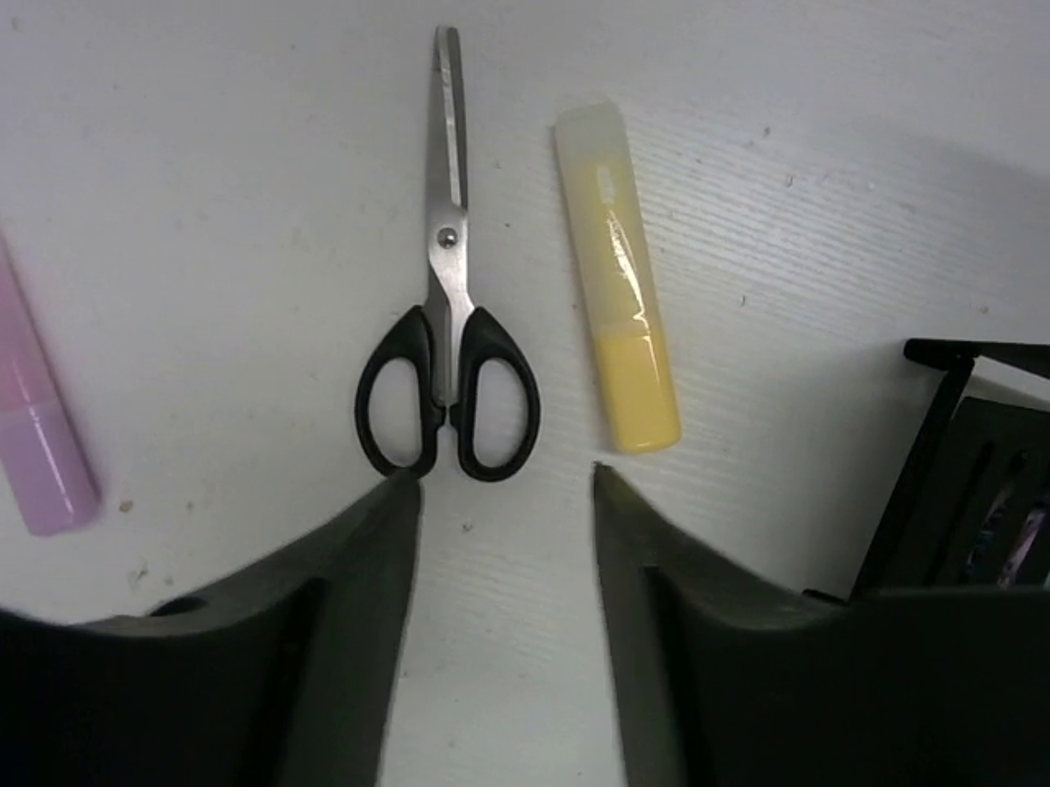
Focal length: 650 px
Please work out how wide the yellow marker at (599,187) is. [metres]
Answer: 0.023 meters
What does the yellow marker at (599,187) measure lengthwise? [metres]
Answer: 0.118 meters
Between the purple marker at (41,458) and the scissors at (447,336), how far is it? [metres]
Answer: 0.150 meters
Can you tell how far the purple marker at (41,458) is from the camera? [metres]
Answer: 0.227 meters
